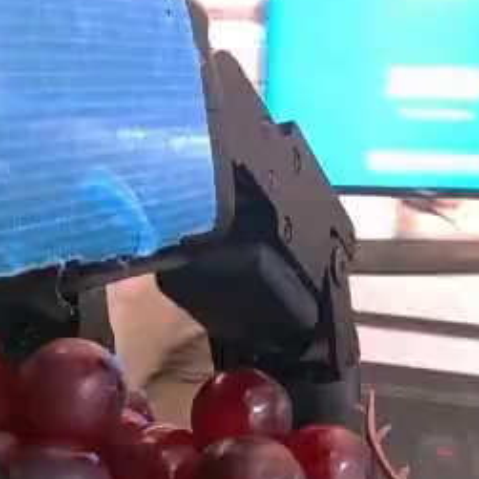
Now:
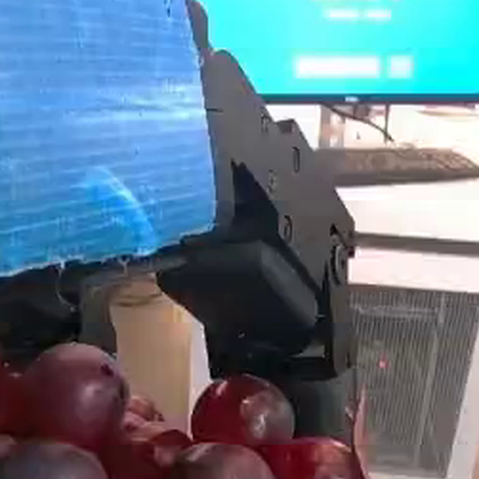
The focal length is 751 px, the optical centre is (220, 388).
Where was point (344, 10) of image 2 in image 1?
[423, 111]
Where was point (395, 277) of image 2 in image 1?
[457, 363]
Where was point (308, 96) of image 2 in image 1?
[380, 188]
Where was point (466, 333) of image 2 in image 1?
out of view
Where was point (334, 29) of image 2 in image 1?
[409, 126]
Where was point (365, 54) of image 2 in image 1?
[439, 151]
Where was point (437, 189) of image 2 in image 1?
out of view
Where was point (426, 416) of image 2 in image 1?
out of view
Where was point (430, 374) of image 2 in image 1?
out of view
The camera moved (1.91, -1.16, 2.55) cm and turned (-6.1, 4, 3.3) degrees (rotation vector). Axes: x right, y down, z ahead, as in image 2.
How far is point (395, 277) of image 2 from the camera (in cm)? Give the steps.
In image 1: (457, 363)
Lens distortion: small
Without the rotation = (457, 363) rotated by (6.1, -4, -3.3) degrees = (398, 272)
Disparity in y = 272 - 277 = -5 px, too small to triangulate
Depth ~ 128.5 cm
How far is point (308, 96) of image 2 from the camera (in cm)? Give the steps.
In image 1: (380, 188)
Lens distortion: small
Without the rotation = (380, 188) rotated by (6.1, -4, -3.3) degrees = (316, 95)
Disparity in x = 316 - 308 = 8 px, too small to triangulate
Depth ~ 135.7 cm
